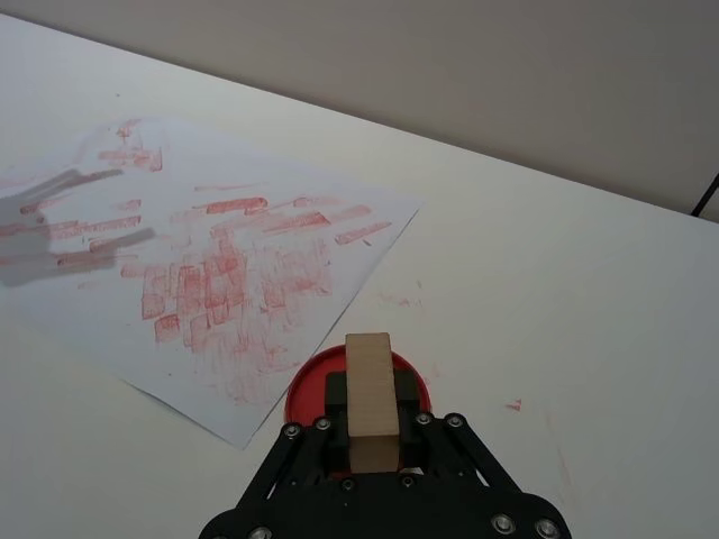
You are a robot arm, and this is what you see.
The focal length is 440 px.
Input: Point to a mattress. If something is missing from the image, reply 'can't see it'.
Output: can't see it
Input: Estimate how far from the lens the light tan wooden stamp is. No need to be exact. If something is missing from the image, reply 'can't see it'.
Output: Approximately 6 inches.
